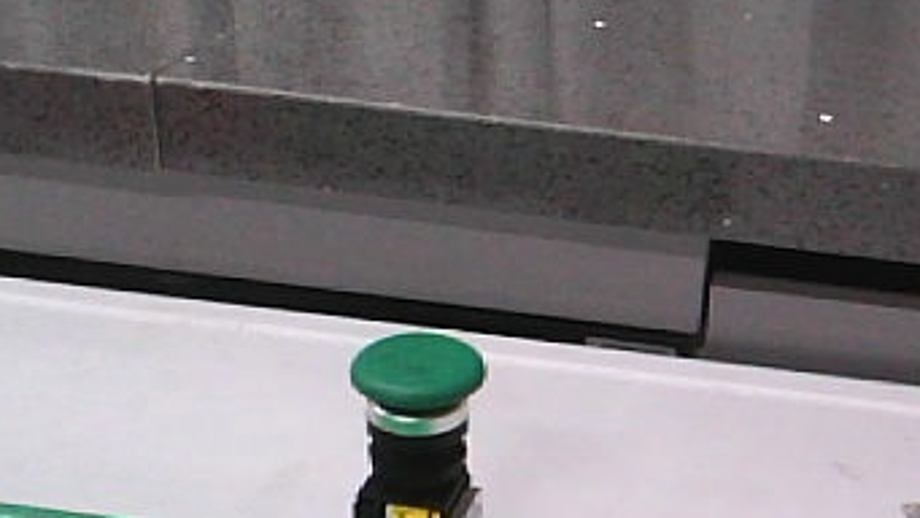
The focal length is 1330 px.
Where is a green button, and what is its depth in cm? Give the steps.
Position in the image: (416, 373)
Edge pixels: (352, 372), (484, 372)
Span in pixels = 484 − 352 = 132 px
True span ≈ 3.7 cm
Depth = focal length × true span / span in pixels = 1330 × 3.7 / 132 = 37.3 cm
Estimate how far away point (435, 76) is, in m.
0.553
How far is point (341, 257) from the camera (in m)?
0.560
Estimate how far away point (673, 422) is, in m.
0.509
